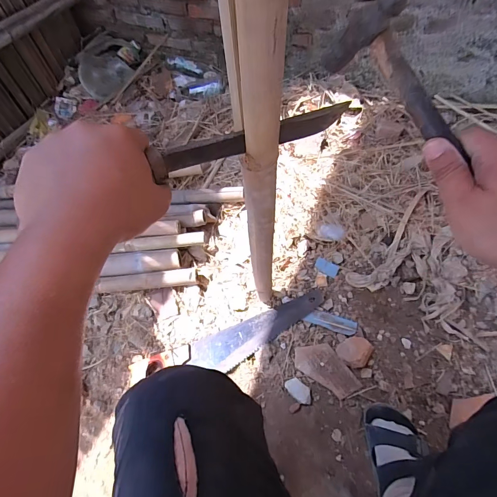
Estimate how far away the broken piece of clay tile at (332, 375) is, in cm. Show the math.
Opposite edges: (298, 347), (358, 390)
Actual span ~ 16.9 cm
Apparent span = sqrt((358 - 298)**2 + (390 - 347)**2) = 74 px
Focal length ~ 340 px
Distance from the camera = focal length * actual span / apparent span = 340 * 16.9 / 74 = 77.6 cm
